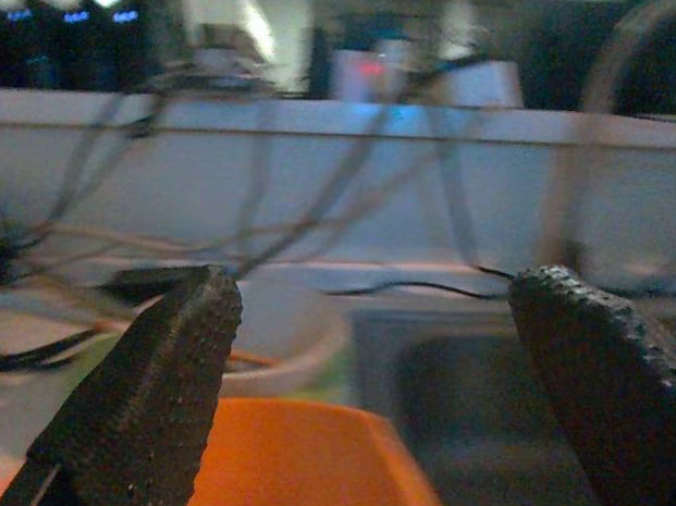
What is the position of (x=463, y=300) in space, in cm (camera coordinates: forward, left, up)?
(54.5, -15.4, -5.9)

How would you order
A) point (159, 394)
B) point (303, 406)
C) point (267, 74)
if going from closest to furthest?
1. point (159, 394)
2. point (303, 406)
3. point (267, 74)

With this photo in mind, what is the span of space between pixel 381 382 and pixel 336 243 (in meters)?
0.20

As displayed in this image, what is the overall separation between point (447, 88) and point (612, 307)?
459 millimetres

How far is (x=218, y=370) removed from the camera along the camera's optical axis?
87 mm

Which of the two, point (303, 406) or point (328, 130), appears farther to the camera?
point (328, 130)

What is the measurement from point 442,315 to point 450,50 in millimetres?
310

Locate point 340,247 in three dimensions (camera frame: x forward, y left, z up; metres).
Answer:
(0.542, -0.003, 0.006)

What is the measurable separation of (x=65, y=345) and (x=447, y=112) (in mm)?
444

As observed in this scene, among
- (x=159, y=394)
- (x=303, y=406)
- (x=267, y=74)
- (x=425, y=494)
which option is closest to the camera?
(x=159, y=394)

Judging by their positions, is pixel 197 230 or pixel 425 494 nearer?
pixel 425 494

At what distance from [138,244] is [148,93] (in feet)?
0.57

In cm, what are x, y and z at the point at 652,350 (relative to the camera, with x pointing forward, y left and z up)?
(6.3, -4.6, -1.4)

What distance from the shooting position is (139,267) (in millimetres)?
535

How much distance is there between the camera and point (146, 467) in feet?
0.20

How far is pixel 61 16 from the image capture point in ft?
1.70

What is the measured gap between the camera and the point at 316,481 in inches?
8.78

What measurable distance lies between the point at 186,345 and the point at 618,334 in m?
0.07

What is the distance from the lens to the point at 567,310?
0.263ft

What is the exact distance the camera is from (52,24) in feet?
1.70

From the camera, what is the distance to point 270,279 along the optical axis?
21.33 inches

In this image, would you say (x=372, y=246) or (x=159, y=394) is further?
(x=372, y=246)

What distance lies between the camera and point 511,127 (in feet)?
1.63
